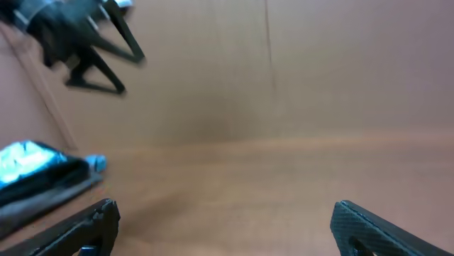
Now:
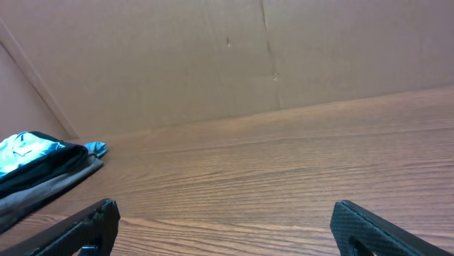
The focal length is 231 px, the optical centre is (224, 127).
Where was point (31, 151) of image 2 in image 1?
[32, 161]
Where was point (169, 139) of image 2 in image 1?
[170, 158]
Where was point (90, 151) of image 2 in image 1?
[91, 166]
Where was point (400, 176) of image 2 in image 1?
[396, 211]
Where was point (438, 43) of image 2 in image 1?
[431, 84]
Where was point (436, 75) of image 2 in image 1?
[431, 114]
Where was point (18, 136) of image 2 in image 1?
[21, 145]
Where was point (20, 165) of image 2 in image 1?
[20, 175]
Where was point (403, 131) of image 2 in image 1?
[400, 167]
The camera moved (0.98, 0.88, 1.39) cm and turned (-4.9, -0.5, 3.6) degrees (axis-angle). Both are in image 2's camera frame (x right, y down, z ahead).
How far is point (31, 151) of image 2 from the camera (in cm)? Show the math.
Match in image 1: (32, 161)
Lens distortion: small
With the camera's turn undone = (32, 161) rotated by (4.9, 0.5, -3.6) degrees = (39, 153)
Disparity in x = 39 - 31 = 8 px, too small to triangulate
Estimated depth ≈ 58.3 cm
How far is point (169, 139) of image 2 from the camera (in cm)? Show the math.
Match in image 1: (170, 158)
Lens distortion: small
With the camera's turn undone = (170, 158) rotated by (4.9, 0.5, -3.6) degrees = (174, 141)
Disparity in x = 174 - 169 = 5 px, too small to triangulate
Estimated depth ≈ 66.7 cm
